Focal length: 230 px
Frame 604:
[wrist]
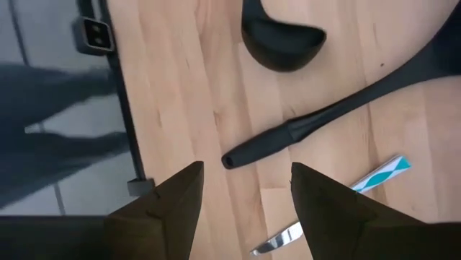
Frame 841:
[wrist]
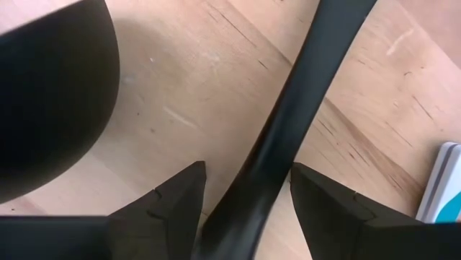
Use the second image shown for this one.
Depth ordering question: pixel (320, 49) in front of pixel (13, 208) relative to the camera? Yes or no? yes
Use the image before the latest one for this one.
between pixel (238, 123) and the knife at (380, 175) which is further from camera pixel (238, 123)
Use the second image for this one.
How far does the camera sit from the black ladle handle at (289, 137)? 9.9 cm
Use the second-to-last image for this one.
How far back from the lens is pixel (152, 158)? 38.0 cm
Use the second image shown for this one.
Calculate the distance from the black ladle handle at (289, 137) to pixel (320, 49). 3.8 cm
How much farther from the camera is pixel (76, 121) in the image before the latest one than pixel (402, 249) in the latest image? 37.2 cm
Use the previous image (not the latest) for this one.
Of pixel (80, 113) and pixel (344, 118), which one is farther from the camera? pixel (80, 113)
